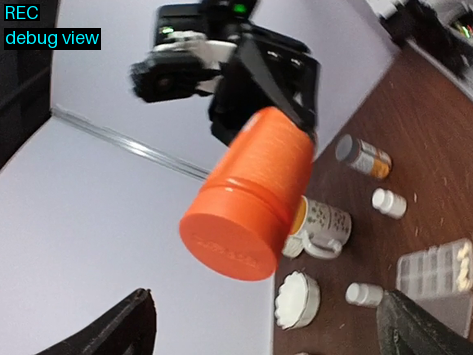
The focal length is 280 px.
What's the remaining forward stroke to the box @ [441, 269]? About 16.0 cm.
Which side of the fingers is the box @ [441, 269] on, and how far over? 23.8 cm right.
